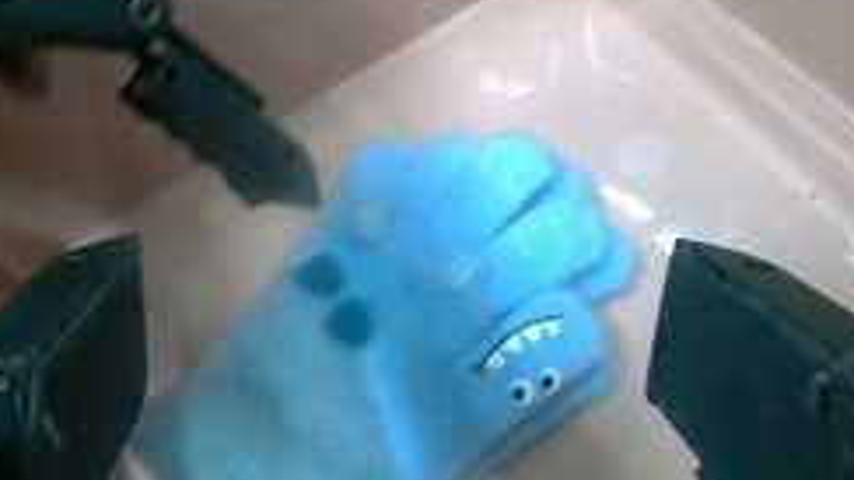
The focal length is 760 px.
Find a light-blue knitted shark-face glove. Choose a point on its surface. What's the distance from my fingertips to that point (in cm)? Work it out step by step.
Where the fingertips would meet: at (384, 299), depth ≈ 11.2 cm
Light-blue knitted shark-face glove: at (414, 352), depth ≈ 18.7 cm
Ahead = object depth - fingertip depth = 18.7 - 11.2 = 7.5 cm
Right of the fingertips ≈ 1.3 cm
Down from the fingertips ≈ 1.7 cm
Total distance = sqrt(ahead^2 + right^2 + down^2) = sqrt(7.5^2 + 1.3^2 + 1.7^2) = 7.8 cm
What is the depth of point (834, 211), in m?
0.195
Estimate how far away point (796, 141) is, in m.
0.207
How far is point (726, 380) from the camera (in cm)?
8.5
